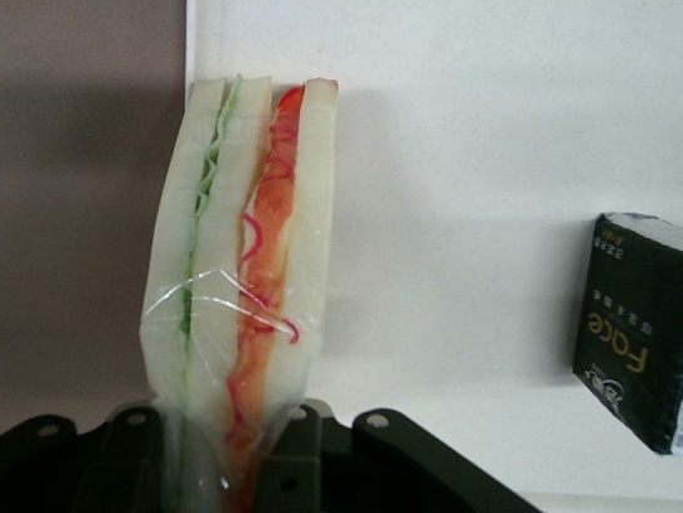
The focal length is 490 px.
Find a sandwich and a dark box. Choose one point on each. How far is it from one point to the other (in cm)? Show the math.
Sandwich: at (246, 262), depth: about 12.1 cm
Dark box: at (640, 347), depth: about 16.9 cm
Gap across the image: about 13.7 cm
Depth gap = 16.9 - 12.1 = 4.8 cm
Total distance = sqrt(gap across the image^2 + depth gap^2) = sqrt(13.7^2 + 4.8^2) = 14.5 cm
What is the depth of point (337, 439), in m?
0.113
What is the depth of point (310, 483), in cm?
8.6
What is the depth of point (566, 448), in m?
0.230
